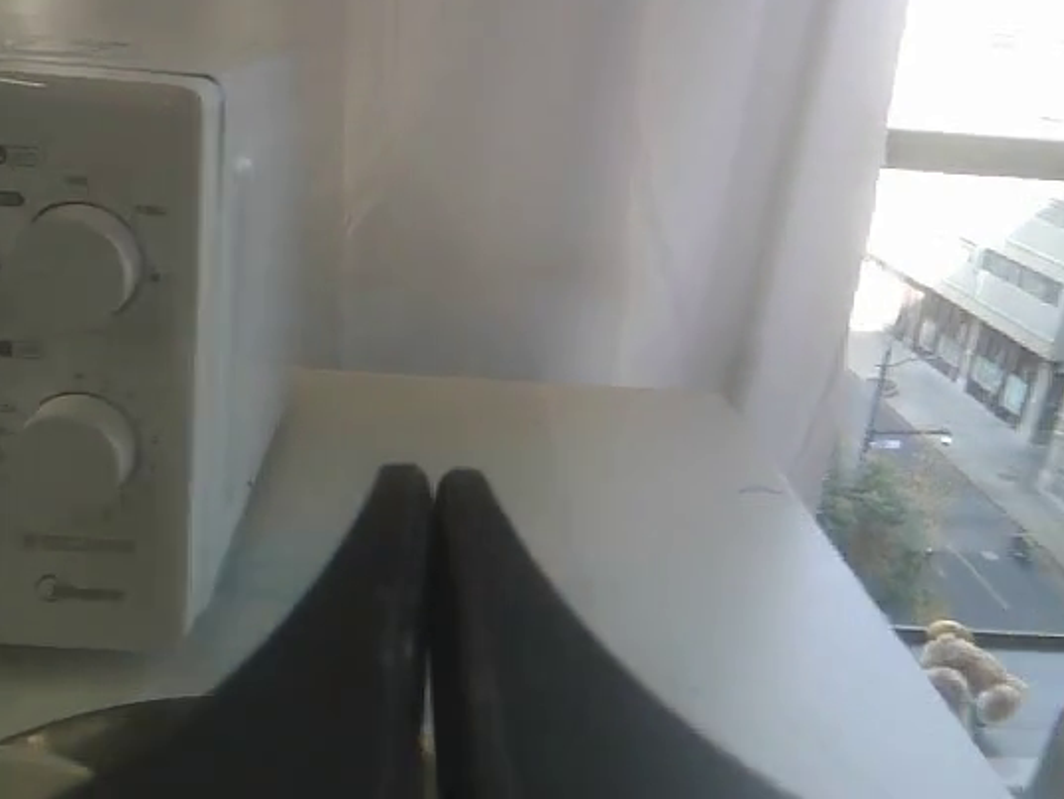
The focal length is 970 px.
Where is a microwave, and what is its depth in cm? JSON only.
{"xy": [50, 244], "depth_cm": 33.2}
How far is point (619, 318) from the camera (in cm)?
75.8
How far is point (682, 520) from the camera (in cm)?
53.0
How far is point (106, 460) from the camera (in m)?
0.352
